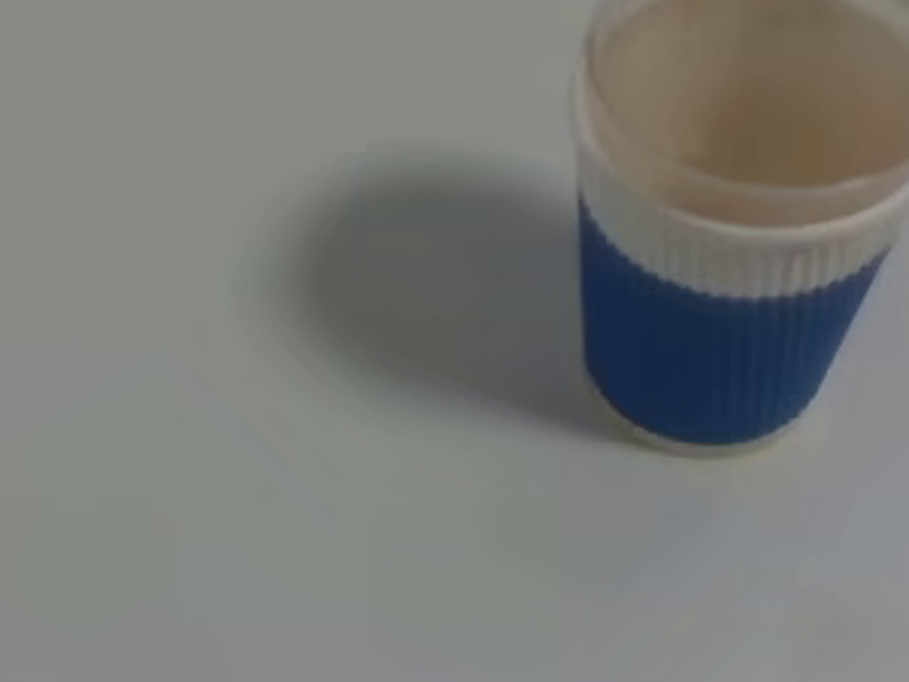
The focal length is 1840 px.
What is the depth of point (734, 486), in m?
0.264
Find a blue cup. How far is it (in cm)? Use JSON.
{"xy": [725, 280], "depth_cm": 22.8}
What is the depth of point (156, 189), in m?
0.294
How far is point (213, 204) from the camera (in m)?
0.292
